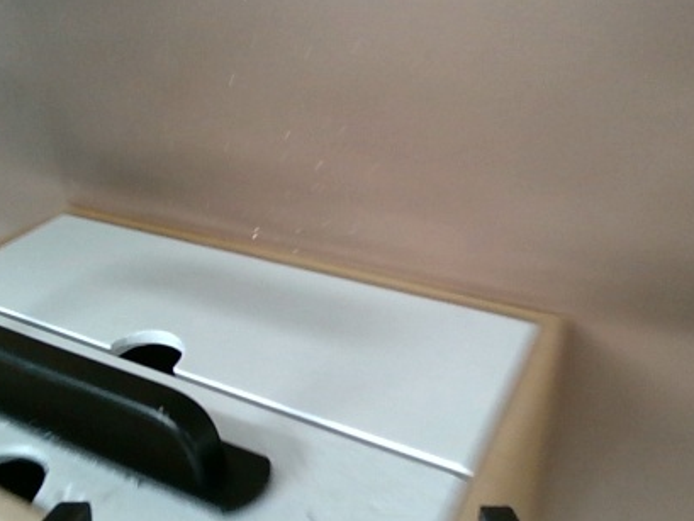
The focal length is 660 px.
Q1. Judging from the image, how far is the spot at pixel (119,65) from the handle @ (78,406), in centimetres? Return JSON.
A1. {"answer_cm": 20}

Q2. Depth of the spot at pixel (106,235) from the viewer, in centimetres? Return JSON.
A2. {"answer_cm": 41}

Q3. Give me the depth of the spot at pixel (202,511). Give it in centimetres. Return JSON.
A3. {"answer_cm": 23}

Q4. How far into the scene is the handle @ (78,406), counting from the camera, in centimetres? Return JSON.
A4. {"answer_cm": 26}

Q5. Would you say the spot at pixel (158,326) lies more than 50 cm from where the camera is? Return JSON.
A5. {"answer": false}

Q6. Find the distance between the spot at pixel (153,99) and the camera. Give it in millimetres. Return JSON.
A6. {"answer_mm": 366}

